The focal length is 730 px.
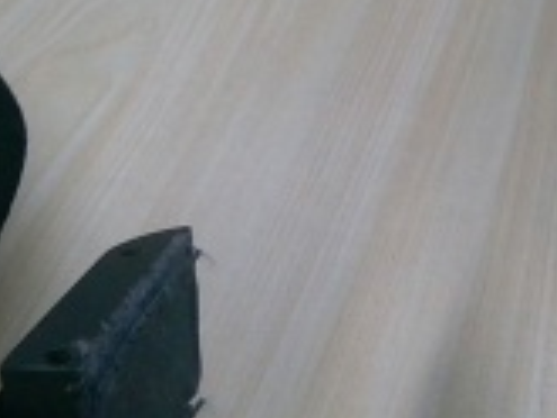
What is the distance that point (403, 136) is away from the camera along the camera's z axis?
0.704ft

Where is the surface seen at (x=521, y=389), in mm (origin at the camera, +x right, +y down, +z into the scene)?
(57, 42, 164)

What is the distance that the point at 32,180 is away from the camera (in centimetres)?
21.4

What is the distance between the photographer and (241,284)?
18.8 centimetres

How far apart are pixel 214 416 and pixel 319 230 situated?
0.057 m

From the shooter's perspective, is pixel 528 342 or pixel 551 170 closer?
pixel 528 342

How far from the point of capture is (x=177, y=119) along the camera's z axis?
0.737 ft

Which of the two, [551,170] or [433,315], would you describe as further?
[551,170]

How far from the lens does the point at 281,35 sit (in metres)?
0.246

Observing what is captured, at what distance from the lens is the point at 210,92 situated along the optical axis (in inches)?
9.08

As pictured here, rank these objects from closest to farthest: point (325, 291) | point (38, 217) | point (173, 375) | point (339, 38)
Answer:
point (173, 375), point (325, 291), point (38, 217), point (339, 38)

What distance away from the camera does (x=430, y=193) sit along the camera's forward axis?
0.201 metres

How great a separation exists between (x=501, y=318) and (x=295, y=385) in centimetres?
5.3

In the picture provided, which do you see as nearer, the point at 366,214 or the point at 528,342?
the point at 528,342

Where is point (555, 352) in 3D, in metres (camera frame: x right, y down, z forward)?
(0.067, 0.035, 0.168)

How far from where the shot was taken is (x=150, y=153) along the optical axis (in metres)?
0.217

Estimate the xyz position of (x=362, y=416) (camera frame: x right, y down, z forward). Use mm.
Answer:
(19, 47, 163)

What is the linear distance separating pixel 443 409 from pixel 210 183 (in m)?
0.090

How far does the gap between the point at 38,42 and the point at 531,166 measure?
16.2cm

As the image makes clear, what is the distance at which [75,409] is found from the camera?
0.230 feet

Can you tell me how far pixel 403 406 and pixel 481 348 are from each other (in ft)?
0.079

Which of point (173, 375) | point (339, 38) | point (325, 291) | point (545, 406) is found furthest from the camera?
point (339, 38)
